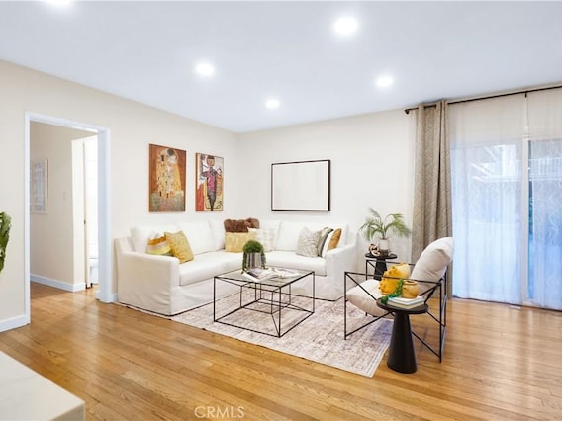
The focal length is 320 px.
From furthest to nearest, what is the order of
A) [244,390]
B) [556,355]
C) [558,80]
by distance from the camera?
[558,80] > [556,355] > [244,390]

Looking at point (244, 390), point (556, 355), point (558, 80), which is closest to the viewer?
point (244, 390)

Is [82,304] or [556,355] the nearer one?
[556,355]

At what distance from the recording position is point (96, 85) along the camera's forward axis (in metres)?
3.46

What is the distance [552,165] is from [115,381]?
15.2 ft

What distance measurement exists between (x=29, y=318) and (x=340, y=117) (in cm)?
449

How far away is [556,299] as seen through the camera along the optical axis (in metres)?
3.55

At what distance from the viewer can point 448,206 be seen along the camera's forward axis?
3.94m

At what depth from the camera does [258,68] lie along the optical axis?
10.1 ft

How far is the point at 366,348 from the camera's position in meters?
2.60

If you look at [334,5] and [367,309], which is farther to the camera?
[367,309]

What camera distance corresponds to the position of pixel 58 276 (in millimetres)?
4415

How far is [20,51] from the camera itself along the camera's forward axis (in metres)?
2.70

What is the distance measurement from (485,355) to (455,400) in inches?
31.7

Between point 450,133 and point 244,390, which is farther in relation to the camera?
point 450,133

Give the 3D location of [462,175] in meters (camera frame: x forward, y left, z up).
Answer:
(4.01, -2.26, 0.44)

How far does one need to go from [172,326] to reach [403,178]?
11.1ft

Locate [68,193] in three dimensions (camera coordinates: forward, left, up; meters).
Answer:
(4.30, 2.88, 0.24)

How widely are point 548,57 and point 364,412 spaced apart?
11.1ft

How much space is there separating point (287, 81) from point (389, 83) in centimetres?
111

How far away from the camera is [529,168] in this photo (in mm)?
3677

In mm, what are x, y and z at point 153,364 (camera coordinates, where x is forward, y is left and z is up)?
(2319, 929, -1123)

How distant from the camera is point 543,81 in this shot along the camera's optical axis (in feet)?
11.4
